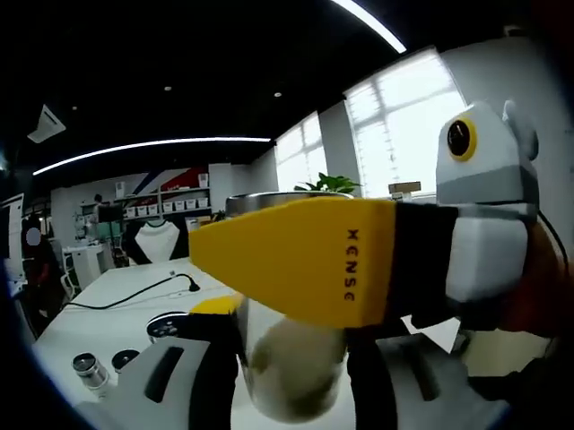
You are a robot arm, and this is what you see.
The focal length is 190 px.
Q1. What is the distance between point x=252, y=181 and point x=441, y=179, measured point to point? Use metres. Tell me briefly.
A1. 5.82 m

Q2. Depth of point x=441, y=179 from the viewer? Use metres. Tell me briefly.
A2. Point x=441, y=179 sits about 0.10 m away.

Q3. Let me know whether point x=252, y=181 is farther from the camera than 2 m.
A3. Yep.

Q4. Estimate the camera's range to point x=380, y=77. Use metres. Tell me briefly.
A4. Roughly 1.92 m.

Q5. Which is further into the scene, point x=169, y=244 or point x=432, y=162? Tell me briefly.
A5. It's point x=432, y=162.

Q6. Point x=392, y=77 is it farther from camera than point x=166, y=182?
A6. Nope.

Q7. What is the distance between point x=166, y=182 and point x=380, y=77, measured point to point? Use metres. Tell me briefly.
A7. ~5.39 m

